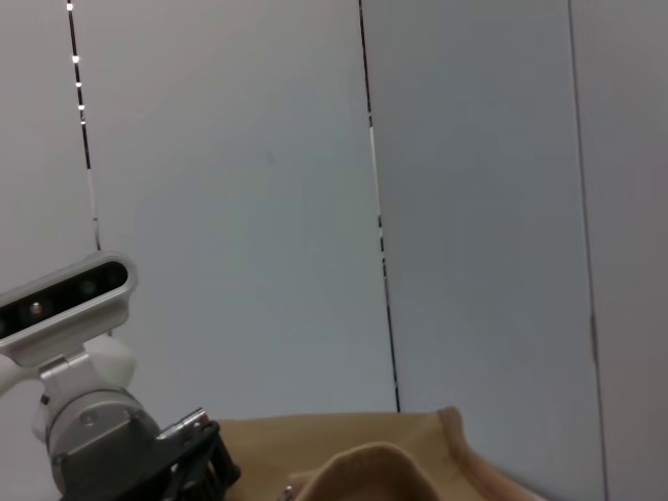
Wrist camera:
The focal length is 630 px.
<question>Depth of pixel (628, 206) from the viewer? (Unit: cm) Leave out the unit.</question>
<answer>57.2</answer>
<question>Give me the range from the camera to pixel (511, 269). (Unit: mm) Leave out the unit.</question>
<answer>717</answer>
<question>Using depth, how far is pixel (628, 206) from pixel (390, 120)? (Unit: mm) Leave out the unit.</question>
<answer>411</answer>
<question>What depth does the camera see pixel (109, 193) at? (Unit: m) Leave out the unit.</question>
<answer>0.814</answer>
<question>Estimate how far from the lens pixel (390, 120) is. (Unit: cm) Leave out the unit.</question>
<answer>90.7</answer>
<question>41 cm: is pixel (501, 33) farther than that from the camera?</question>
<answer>yes</answer>
